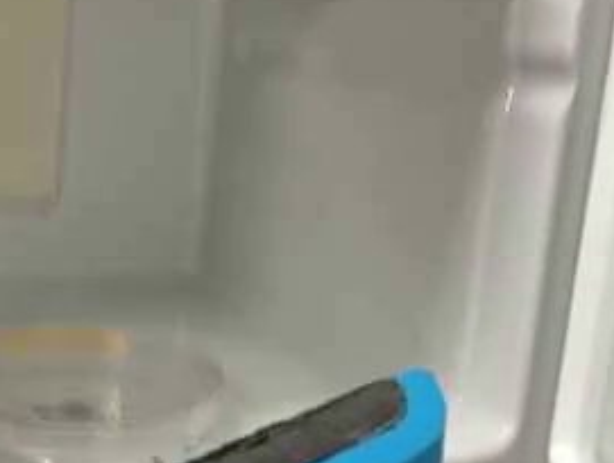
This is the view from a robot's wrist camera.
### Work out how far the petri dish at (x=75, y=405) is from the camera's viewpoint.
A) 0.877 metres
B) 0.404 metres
B

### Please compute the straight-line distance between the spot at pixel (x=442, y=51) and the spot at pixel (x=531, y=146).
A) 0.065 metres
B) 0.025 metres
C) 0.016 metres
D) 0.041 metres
A

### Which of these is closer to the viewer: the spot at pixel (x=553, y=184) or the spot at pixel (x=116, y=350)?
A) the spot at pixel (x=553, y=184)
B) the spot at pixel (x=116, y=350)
A

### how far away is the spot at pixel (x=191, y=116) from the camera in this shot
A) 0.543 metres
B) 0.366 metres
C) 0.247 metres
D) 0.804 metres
A

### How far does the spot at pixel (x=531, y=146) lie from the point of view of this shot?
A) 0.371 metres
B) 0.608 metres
A

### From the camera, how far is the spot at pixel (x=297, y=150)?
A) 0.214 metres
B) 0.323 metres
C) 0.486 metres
C

